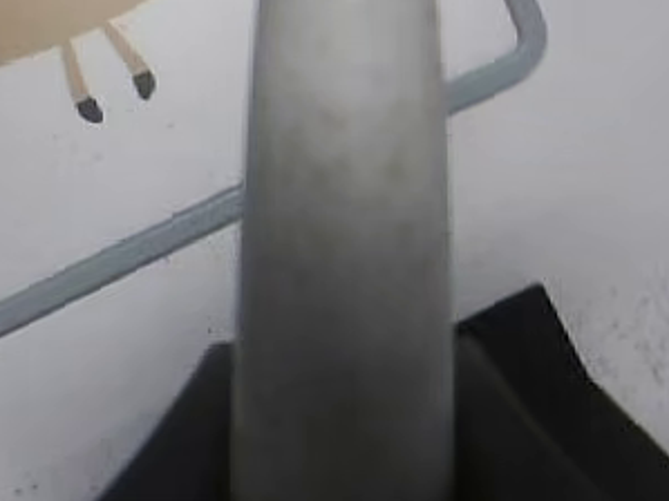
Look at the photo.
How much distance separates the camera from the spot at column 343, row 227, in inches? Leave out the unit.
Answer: 3.5
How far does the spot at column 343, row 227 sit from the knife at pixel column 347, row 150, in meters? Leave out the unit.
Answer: 0.006
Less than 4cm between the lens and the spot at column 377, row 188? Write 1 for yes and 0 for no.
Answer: 0
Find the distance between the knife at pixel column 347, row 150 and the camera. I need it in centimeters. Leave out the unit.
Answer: 8.8
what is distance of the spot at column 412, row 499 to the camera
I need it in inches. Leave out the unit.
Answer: 3.6
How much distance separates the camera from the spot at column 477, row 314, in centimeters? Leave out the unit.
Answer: 30.3
